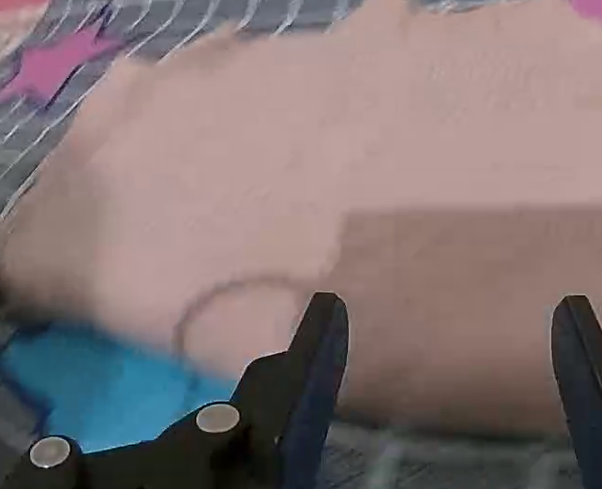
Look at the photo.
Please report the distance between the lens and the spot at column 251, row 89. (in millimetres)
The spot at column 251, row 89 appears at a camera distance of 321 millimetres.
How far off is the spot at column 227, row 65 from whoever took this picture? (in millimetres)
The distance from the camera to the spot at column 227, row 65 is 352 millimetres.
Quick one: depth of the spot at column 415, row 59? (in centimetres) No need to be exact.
The spot at column 415, row 59 is at a depth of 31 centimetres.
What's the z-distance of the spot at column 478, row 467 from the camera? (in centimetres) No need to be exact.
The spot at column 478, row 467 lies at roughly 14 centimetres from the camera.
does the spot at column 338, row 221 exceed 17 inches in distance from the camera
No.
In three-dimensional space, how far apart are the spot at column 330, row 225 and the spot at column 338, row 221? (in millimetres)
As the crow flies, the spot at column 330, row 225 to the spot at column 338, row 221 is 4 millimetres.
